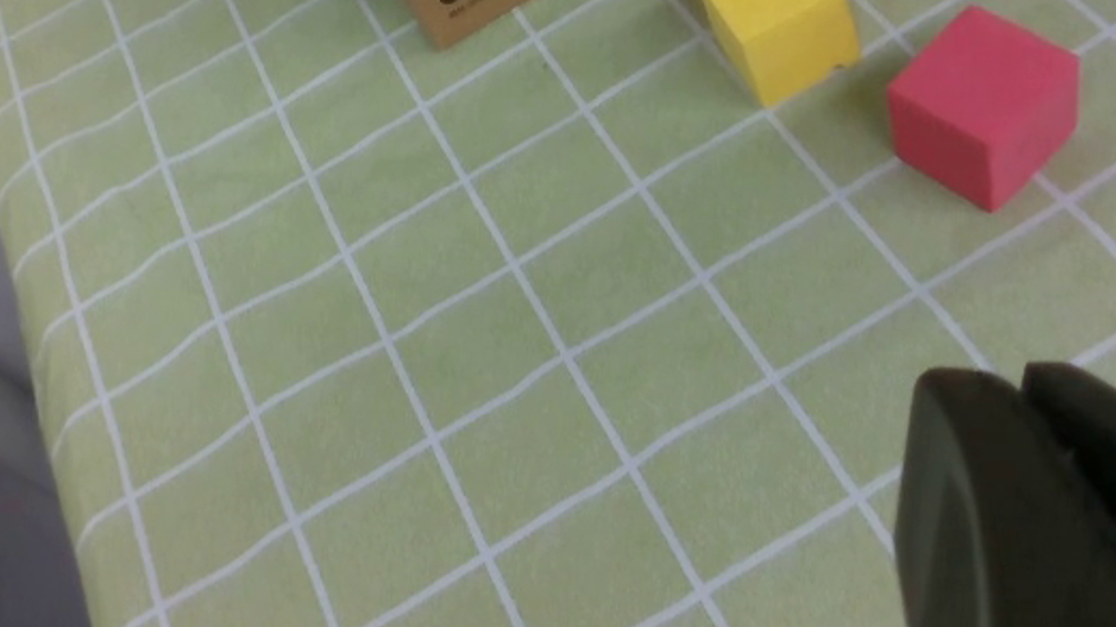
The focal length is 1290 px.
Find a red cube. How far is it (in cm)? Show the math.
Location: (984, 106)
Opposite edges: (921, 169), (1048, 42)
Size in pixels = sqrt((1048 - 921)^2 + (169 - 42)^2) = 180 px
Real size ≈ 5.3 cm
Distance = focal length * real size / size in pixels = 1290 * 5.3 / 180 = 38.0 cm
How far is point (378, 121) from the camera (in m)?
0.49
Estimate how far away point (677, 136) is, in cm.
44.7
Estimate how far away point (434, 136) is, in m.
0.48
